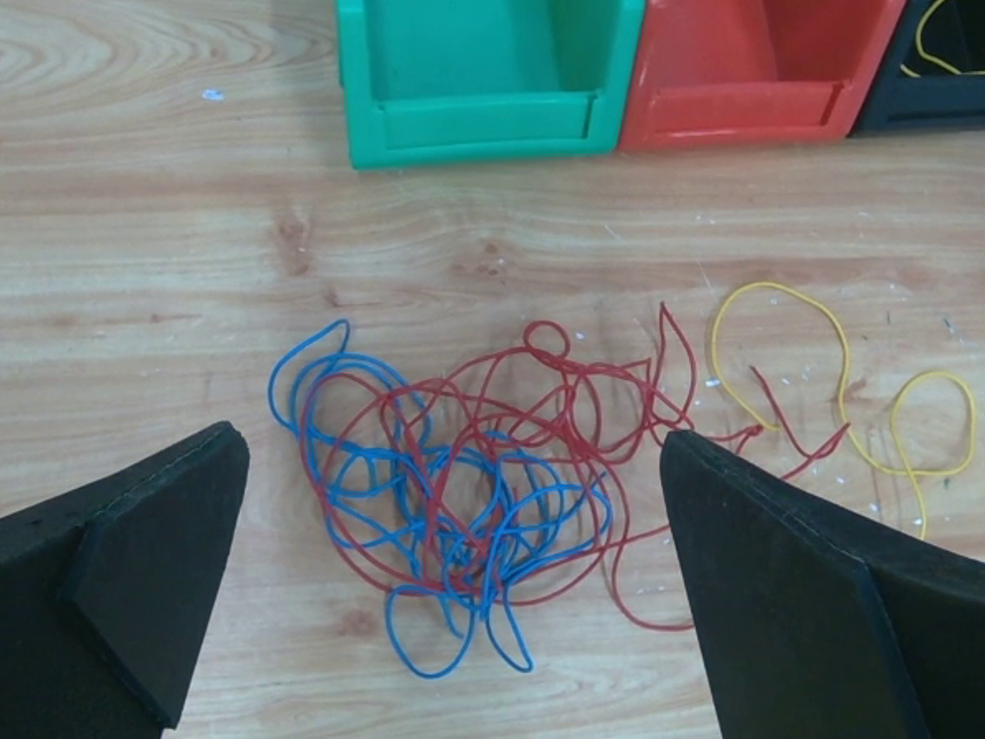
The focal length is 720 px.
Compute the distance along the gripper's forward axis from the finger tips to the red bin seen at (769, 15).
11.8 inches.
If the gripper moves 20 inches in the direction it points, is it still short of the black bin seen at (984, 32), or not?
Nope.
Looking at this frame, should the TCP go left to align with the red bin seen at (769, 15)?
Nope.
Q: lateral offset of the black bin seen at (984, 32) from the end effector's fingertips.
Right 11.1 inches.
